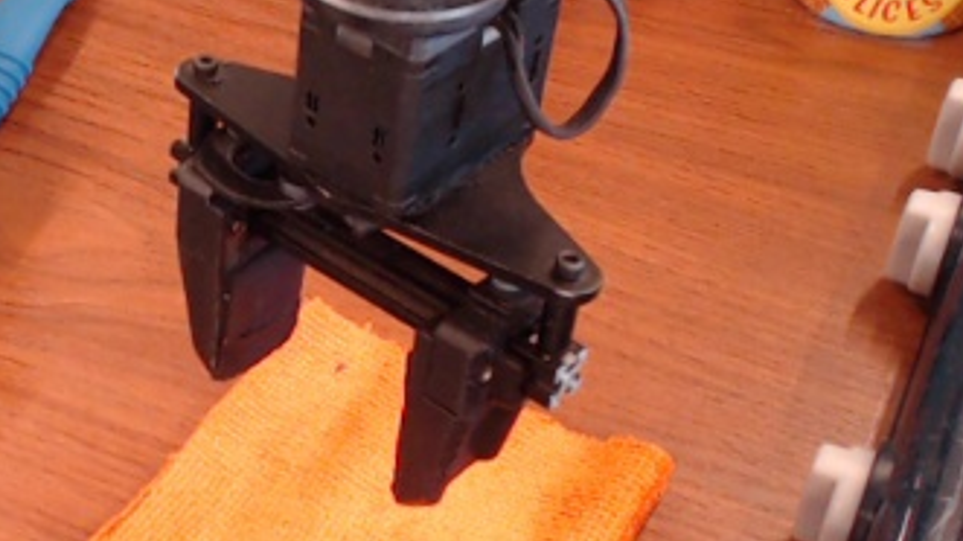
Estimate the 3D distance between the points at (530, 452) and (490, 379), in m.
0.04
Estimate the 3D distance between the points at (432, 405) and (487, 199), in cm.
4.0
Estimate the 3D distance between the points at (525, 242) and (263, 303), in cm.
8.0
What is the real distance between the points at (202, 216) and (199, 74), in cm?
2.9
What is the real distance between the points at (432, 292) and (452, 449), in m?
0.03
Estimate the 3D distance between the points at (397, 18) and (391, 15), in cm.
0.1
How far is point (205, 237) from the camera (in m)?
0.36
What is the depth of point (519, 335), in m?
0.32
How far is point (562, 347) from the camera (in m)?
0.32
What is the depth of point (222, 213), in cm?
35.4
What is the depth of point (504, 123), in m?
0.33
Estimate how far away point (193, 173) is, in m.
0.36
